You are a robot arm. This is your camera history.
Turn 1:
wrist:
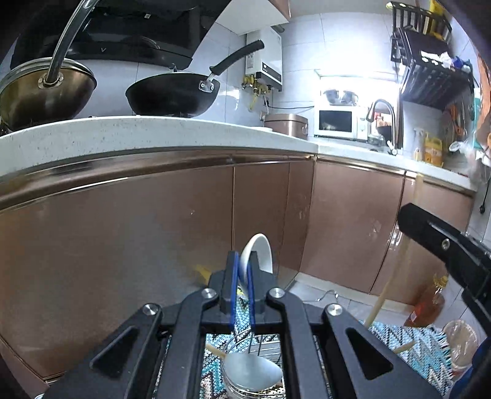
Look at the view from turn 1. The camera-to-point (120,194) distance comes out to 20.9 cm.
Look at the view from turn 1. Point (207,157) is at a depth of 32.1 cm.
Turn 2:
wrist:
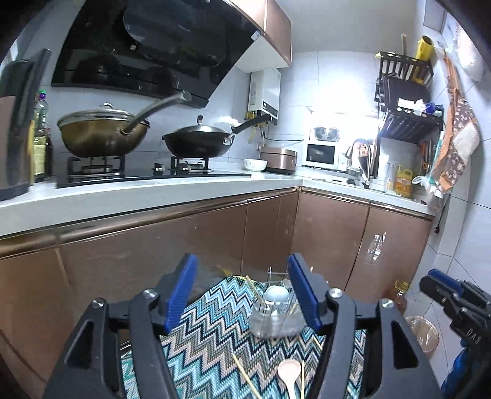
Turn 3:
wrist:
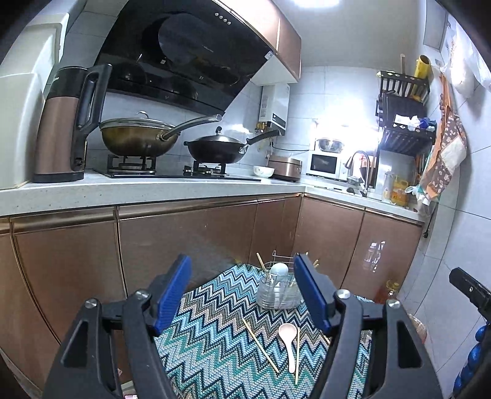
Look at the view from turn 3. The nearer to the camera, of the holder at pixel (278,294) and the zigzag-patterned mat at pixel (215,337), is the zigzag-patterned mat.
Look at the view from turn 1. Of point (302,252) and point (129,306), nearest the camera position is point (129,306).
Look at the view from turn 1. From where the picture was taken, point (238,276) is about 10.5 cm away.
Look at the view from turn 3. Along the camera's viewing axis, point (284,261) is 129.6 cm out.
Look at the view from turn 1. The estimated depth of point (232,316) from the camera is 7.0 cm.
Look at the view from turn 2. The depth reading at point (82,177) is 36.1 cm.
